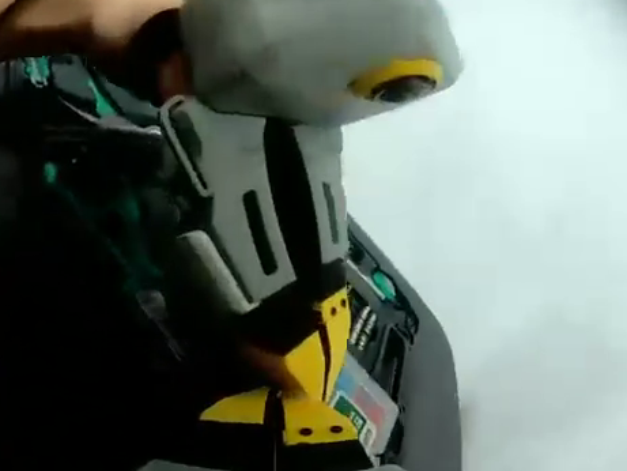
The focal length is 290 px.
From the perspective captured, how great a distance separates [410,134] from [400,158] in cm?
6.4

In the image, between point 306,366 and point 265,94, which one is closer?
point 265,94

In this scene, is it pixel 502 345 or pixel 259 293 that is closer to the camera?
pixel 259 293

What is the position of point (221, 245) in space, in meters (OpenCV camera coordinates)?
(-0.026, 0.003, 0.077)

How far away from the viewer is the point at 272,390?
99 millimetres

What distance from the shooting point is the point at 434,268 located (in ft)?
2.06

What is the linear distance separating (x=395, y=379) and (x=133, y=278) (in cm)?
21.1

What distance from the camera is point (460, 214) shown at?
0.59 m

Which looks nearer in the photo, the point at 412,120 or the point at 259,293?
the point at 259,293

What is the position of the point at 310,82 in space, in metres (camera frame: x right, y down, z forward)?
(0.000, -0.038, 0.064)

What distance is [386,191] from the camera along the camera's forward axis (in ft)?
2.13

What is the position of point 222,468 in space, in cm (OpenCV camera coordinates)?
(-2.0, 5.6, 4.9)

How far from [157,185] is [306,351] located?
0.14 metres

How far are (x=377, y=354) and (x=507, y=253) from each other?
0.52 m

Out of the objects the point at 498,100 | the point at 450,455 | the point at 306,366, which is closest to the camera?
the point at 306,366

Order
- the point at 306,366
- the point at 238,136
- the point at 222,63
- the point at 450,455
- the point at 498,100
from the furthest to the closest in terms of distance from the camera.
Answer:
1. the point at 498,100
2. the point at 450,455
3. the point at 306,366
4. the point at 238,136
5. the point at 222,63

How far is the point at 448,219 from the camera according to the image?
60.3cm

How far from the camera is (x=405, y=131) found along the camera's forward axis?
61.4 cm

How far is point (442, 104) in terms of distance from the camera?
0.57 meters

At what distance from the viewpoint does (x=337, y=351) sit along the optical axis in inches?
4.70

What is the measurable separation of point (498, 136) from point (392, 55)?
65.1 cm

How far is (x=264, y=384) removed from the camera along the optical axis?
0.327 ft

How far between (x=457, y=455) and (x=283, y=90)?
0.42 metres
